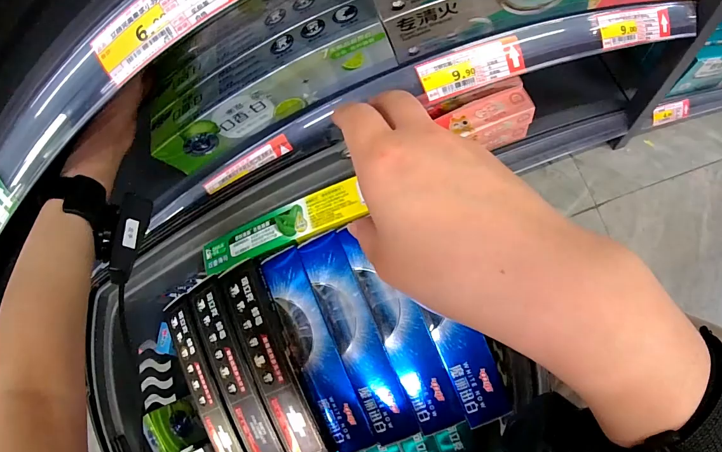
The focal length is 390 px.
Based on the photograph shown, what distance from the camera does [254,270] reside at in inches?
13.05

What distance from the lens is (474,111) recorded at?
496mm

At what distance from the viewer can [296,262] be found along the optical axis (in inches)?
12.93

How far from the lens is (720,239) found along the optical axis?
0.537 metres

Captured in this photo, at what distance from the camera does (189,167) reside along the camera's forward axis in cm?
35.6

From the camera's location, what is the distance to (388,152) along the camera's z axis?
0.148 meters

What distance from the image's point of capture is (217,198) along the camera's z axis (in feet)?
1.191

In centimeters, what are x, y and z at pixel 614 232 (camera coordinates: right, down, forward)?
(44.3, -0.9, 59.3)

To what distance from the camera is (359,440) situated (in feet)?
0.926

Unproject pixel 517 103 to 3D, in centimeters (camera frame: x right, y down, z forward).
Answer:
(20.2, -17.4, 48.3)

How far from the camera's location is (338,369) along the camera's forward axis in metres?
0.299
